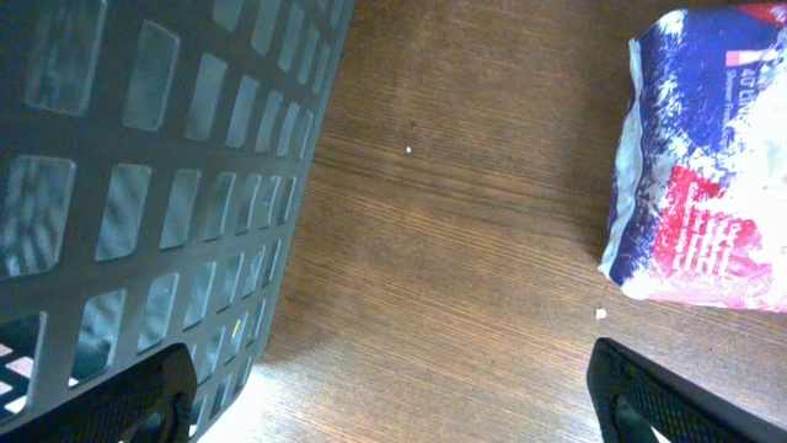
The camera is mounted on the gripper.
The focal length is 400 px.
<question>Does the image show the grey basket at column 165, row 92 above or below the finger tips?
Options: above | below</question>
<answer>above</answer>
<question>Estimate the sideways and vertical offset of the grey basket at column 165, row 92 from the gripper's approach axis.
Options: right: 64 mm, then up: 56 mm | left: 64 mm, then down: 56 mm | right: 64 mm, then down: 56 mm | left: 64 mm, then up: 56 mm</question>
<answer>left: 64 mm, then up: 56 mm</answer>
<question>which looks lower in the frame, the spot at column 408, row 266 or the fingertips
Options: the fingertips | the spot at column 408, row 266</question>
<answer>the fingertips</answer>
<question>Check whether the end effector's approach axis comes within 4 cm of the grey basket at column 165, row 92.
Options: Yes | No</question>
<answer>No</answer>
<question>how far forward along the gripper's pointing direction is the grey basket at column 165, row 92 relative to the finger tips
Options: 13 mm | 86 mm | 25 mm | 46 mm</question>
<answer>46 mm</answer>
